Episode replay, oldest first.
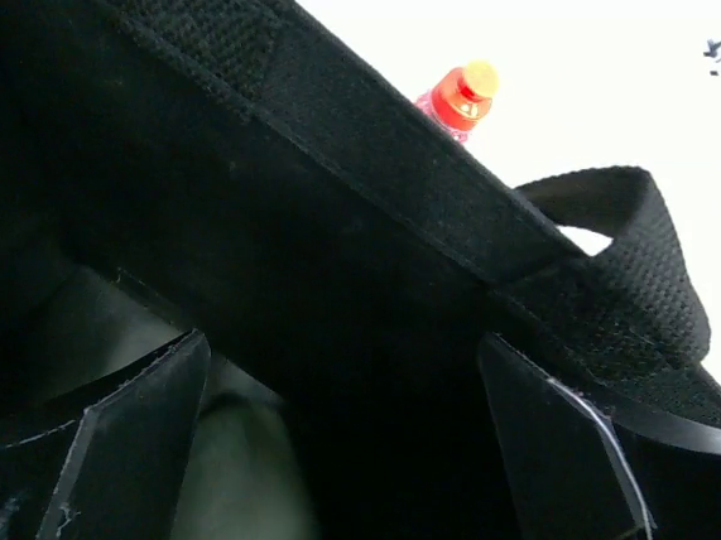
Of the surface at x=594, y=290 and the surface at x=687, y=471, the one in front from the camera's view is the surface at x=687, y=471.
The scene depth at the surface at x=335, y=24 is 47.3 cm.
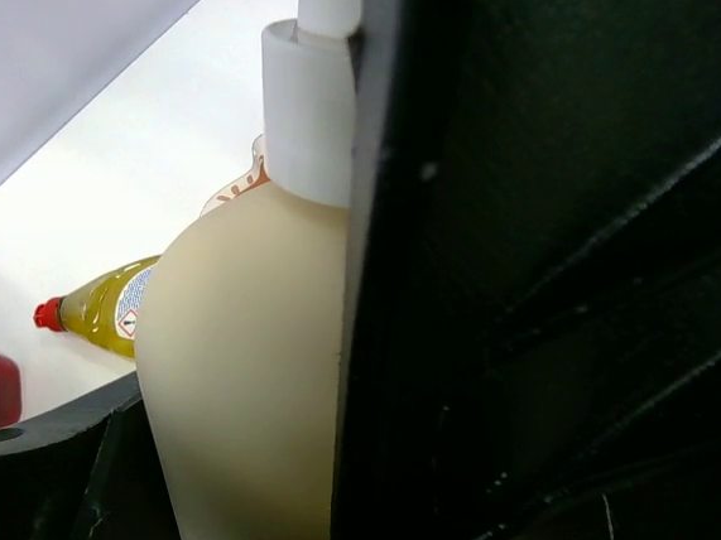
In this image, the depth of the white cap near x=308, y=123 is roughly 7.0 cm.
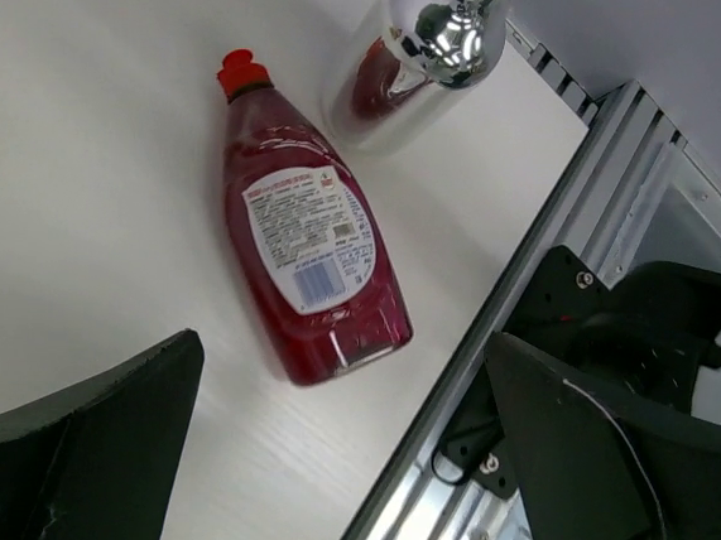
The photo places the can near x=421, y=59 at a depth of 26.4 cm.
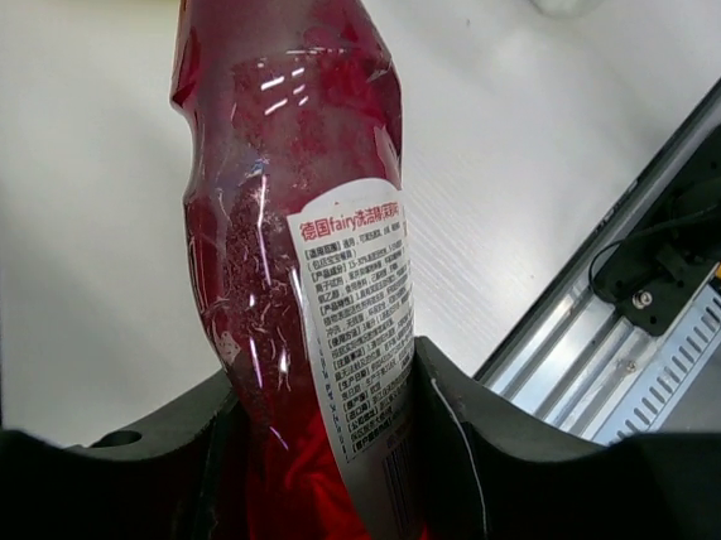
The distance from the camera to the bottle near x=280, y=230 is 8.7 cm.
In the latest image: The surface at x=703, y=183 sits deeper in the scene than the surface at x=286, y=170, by 29.6 cm.
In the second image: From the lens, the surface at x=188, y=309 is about 7.8 cm away.
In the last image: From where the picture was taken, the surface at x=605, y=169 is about 40.7 cm away.
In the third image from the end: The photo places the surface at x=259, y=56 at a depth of 55.5 cm.
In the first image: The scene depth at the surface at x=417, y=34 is 50.4 cm.
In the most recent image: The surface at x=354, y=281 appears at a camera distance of 9.3 cm.
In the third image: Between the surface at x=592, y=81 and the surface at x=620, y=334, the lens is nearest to the surface at x=620, y=334.
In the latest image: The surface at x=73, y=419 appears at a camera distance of 30.5 cm.
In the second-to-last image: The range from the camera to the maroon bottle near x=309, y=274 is 28.0 cm.
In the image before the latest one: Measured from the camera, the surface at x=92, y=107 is 29.6 cm away.
